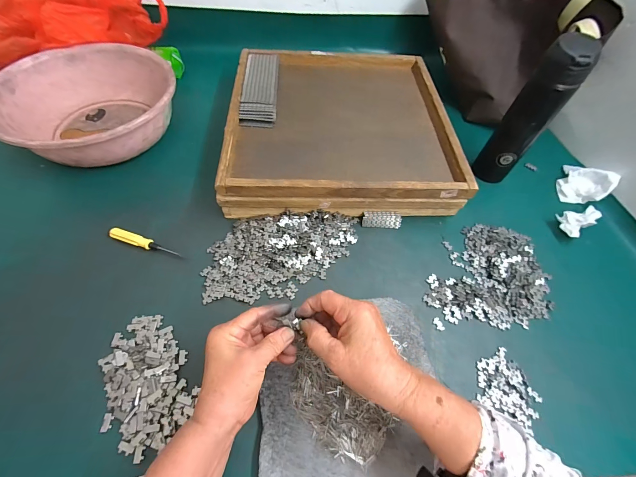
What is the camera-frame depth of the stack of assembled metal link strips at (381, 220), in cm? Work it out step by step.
Edge pixels: (362, 218), (401, 221)
True size parallel to the image plane: about 6.8 cm
Size in pixels = sqrt((401 - 362)^2 + (221 - 218)^2) = 39 px
Focal length: about 290 px
Depth = focal length * true size / size in pixels = 290 * 6.8 / 39 = 50.6 cm
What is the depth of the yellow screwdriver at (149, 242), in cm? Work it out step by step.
Edge pixels: (109, 230), (182, 256)
True size parallel to the image plane: about 11.9 cm
Size in pixels = sqrt((182 - 109)^2 + (256 - 230)^2) = 77 px
Depth = focal length * true size / size in pixels = 290 * 11.9 / 77 = 44.8 cm
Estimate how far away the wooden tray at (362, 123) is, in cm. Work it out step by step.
Edge pixels: (214, 187), (477, 182)
True size parallel to the image plane: about 51.2 cm
Size in pixels = sqrt((477 - 214)^2 + (187 - 182)^2) = 263 px
Depth = focal length * true size / size in pixels = 290 * 51.2 / 263 = 56.5 cm
